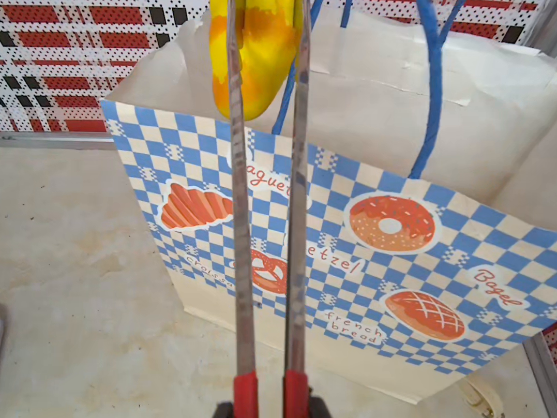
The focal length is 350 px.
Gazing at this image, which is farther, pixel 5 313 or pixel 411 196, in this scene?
pixel 5 313

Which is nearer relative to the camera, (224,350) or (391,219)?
(391,219)

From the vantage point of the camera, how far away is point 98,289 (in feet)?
1.388

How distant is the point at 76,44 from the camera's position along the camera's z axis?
1.665ft

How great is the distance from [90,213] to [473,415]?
0.527m

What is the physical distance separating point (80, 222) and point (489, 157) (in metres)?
0.491

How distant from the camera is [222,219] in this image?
0.236 metres

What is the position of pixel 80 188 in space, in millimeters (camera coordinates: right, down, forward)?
(-297, -28, 516)

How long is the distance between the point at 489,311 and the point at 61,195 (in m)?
0.543

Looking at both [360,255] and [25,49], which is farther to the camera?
[25,49]

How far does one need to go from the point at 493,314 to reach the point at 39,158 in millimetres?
627

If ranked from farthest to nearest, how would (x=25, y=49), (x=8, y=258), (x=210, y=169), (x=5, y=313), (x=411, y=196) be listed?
(x=25, y=49), (x=8, y=258), (x=5, y=313), (x=210, y=169), (x=411, y=196)

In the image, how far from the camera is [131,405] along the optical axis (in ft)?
1.148

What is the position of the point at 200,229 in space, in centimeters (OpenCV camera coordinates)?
(-5.7, 1.5, 25.3)

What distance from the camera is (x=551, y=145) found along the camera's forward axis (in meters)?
0.241

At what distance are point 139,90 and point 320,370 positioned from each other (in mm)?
314

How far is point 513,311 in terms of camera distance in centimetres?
20.4

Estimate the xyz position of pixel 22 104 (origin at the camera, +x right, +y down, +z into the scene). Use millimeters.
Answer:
(-432, -164, 585)

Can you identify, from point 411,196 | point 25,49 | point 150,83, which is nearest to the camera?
point 411,196

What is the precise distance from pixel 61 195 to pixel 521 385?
63.0 cm

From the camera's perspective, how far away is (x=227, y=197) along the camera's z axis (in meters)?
0.219

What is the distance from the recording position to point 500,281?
0.630ft

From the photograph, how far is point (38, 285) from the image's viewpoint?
42.2 cm
